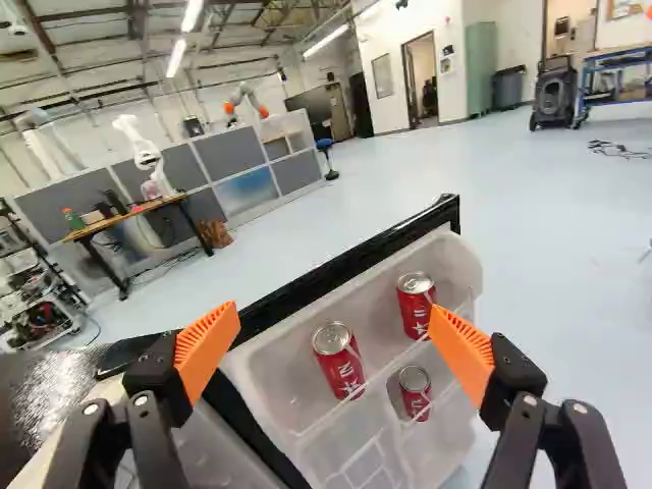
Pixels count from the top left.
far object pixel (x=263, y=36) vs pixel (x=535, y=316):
Pixel (x=263, y=36).
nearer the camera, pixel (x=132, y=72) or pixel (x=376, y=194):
Pixel (x=376, y=194).
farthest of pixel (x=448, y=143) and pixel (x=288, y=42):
Pixel (x=288, y=42).
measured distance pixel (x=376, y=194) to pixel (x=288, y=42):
769 centimeters.
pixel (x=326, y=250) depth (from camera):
222 centimeters.
